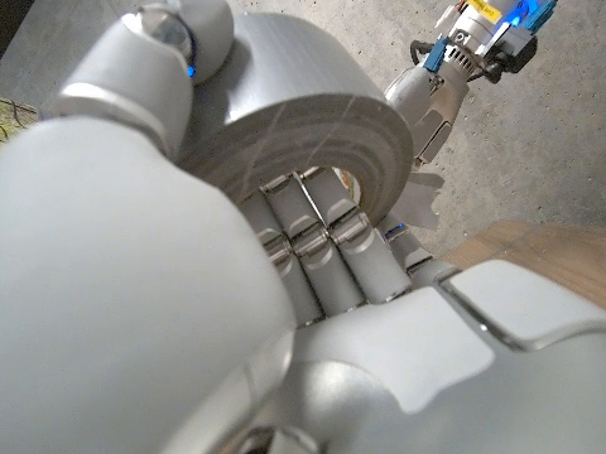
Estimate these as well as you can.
Measured from the camera, the spot at <383, 20> is 703 millimeters away.
A string stretched from the spot at <510, 28> to the spot at <313, 157> would measure 276 millimeters.
Looking at the spot at <465, 310> and the spot at <354, 213>, what sits nearer the lens is the spot at <465, 310>.
The camera sees the spot at <313, 157> at a depth of 87 millimeters.
In the comparison between the spot at <236, 149> and the spot at <494, 148>, the closer to the camera is the spot at <236, 149>.
From where the picture was taken, the spot at <510, 28> is about 243 millimeters away.
